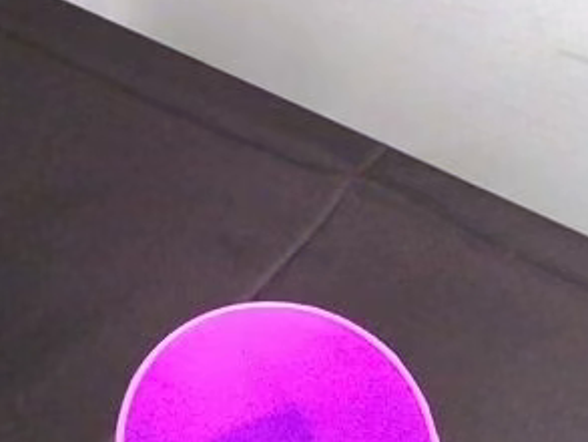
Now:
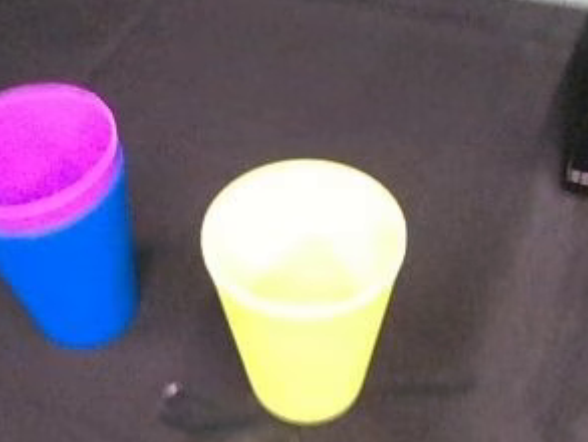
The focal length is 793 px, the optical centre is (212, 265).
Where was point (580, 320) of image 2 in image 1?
out of view
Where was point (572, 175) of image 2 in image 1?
out of view
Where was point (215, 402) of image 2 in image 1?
out of view
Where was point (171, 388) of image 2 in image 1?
out of view
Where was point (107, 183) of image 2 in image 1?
out of view
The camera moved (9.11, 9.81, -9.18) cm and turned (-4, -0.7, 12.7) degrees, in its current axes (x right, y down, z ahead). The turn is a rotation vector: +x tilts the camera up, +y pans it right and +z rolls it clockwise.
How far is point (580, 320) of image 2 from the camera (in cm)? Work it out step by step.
In image 1: out of view, so can't triangulate
Depth ~ 31.5 cm
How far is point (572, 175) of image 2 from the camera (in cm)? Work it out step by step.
In image 1: out of view, so can't triangulate
Depth ~ 35.0 cm
